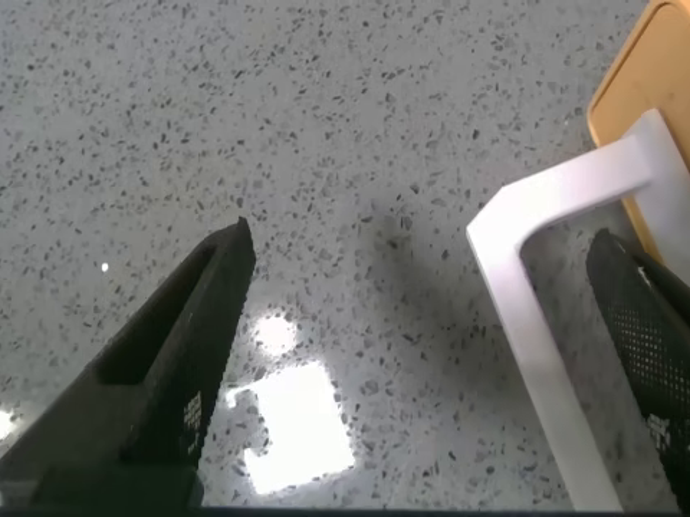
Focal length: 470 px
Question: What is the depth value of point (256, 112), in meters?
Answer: 0.201

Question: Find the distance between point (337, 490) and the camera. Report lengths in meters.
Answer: 0.177

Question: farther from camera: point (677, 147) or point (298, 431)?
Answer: point (298, 431)

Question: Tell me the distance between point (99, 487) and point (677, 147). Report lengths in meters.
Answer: 0.136

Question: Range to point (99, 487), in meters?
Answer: 0.063

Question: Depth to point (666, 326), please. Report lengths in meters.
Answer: 0.085

